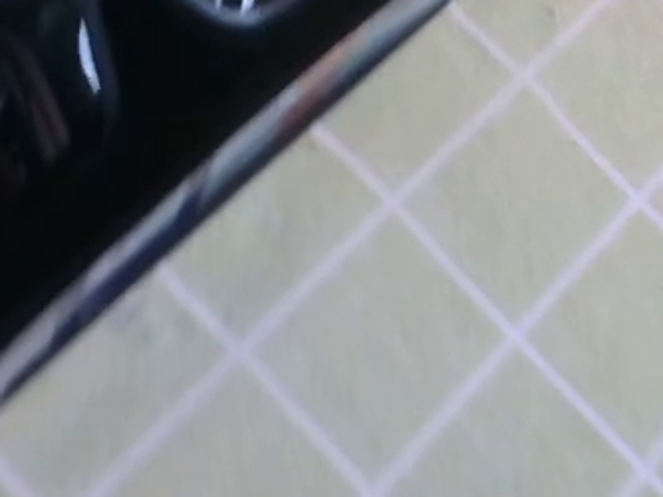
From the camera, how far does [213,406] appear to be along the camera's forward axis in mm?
241

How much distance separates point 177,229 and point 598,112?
10.8 cm

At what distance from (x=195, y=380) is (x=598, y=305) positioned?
0.299ft

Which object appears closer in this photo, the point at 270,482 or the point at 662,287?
the point at 270,482

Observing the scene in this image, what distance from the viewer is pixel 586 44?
28.6 cm

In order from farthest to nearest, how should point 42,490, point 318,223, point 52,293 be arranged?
point 318,223, point 42,490, point 52,293

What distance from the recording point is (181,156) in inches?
8.30

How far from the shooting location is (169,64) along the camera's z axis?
21.5cm

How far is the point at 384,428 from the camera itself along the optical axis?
24.8 centimetres

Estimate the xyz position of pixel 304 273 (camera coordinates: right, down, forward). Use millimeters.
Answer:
(-6, 5, 253)

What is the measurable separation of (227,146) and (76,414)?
6.3cm

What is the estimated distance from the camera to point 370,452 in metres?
0.246

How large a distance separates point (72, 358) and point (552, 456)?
10.1 cm

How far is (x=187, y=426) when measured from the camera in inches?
9.41

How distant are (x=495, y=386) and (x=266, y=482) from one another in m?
0.053

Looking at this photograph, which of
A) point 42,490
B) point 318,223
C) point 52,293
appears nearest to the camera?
point 52,293

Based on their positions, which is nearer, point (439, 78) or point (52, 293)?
point (52, 293)

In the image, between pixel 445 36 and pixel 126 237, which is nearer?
pixel 126 237

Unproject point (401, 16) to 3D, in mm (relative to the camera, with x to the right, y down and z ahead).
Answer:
(15, -49, 251)

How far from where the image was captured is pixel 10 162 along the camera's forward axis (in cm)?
20.4

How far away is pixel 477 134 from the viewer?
0.272 m

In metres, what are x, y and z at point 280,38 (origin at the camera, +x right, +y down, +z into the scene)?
(-0.009, -0.039, 0.221)
